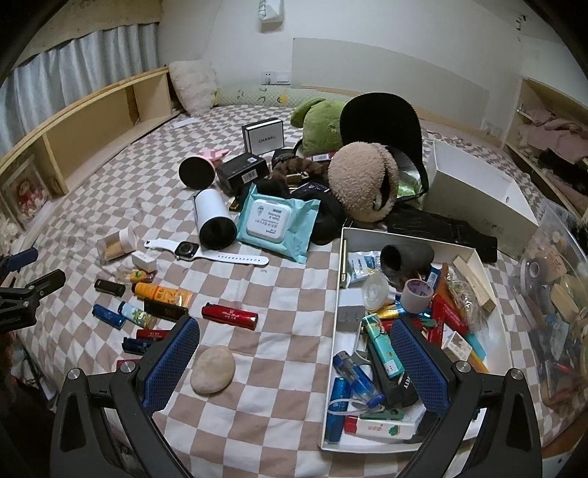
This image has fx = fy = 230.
Estimate how far pixel (281, 404) lies from pixel (324, 137) in the physical scene. Use millimeters.
Answer:
about 510 millimeters
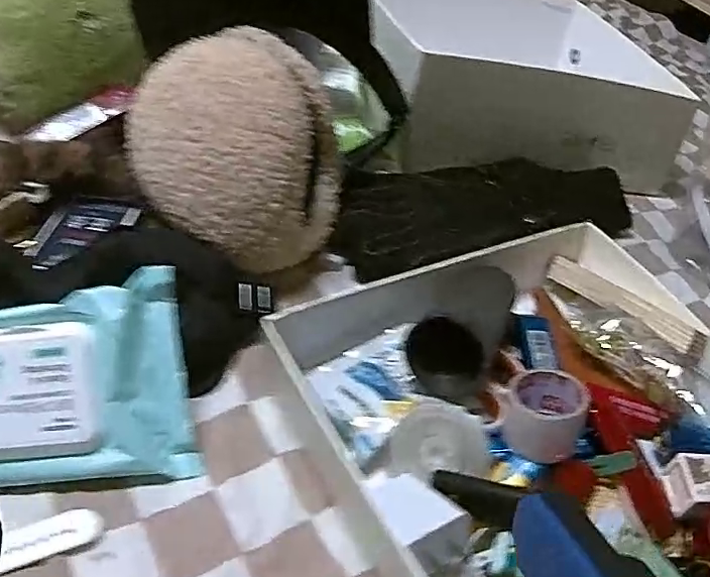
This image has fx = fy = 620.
Estimate how far pixel (542, 369) lies from pixel (258, 505) in the physical scene. Use millimeters.
Answer:
about 164 millimeters
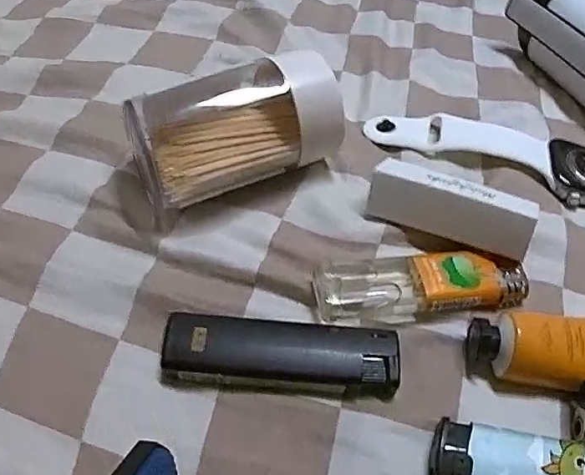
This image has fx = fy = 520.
Estimate how far pixel (238, 193) lies from pixel (562, 98) in the physical scene. Use millimeters.
Answer:
about 195 millimeters
